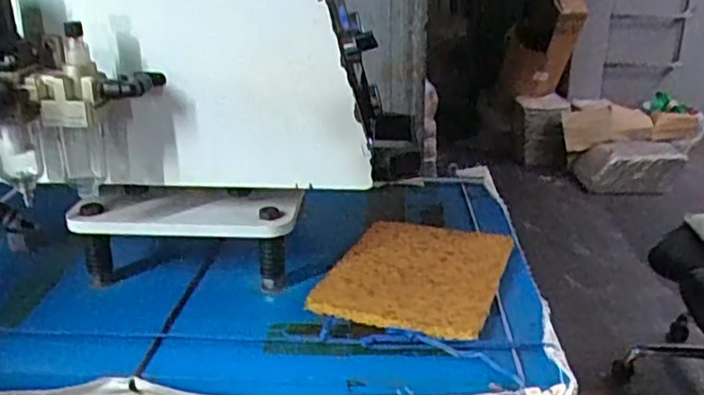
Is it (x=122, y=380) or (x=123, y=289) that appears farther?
(x=123, y=289)

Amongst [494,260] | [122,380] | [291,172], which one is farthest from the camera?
[494,260]

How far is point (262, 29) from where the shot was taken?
0.472 metres

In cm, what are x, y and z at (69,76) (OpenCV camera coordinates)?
(-19.7, -8.5, 46.3)

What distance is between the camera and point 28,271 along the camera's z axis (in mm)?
597

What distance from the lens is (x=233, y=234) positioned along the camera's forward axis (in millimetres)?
539

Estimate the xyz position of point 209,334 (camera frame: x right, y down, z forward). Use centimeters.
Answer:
(-10.7, 10.3, 49.8)

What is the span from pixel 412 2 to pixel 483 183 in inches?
31.52

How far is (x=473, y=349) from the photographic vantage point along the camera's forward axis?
1.585 ft

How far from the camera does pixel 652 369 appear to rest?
2.143 m

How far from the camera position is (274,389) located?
0.459m

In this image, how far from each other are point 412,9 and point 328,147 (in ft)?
3.440

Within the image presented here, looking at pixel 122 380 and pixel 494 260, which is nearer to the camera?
pixel 122 380

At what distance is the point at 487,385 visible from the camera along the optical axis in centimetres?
44.8

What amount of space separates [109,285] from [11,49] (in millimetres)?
211

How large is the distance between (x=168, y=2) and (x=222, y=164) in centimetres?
13.4

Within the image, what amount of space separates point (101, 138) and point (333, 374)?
24.7 cm

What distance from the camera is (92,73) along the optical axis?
18.44 inches

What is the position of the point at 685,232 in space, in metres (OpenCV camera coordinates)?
(0.902, 0.096, 1.795)

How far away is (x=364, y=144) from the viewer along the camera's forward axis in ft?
1.701

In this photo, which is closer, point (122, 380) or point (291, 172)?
point (122, 380)

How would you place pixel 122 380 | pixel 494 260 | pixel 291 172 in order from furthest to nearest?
pixel 494 260 → pixel 291 172 → pixel 122 380

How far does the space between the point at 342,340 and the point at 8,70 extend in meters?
0.301
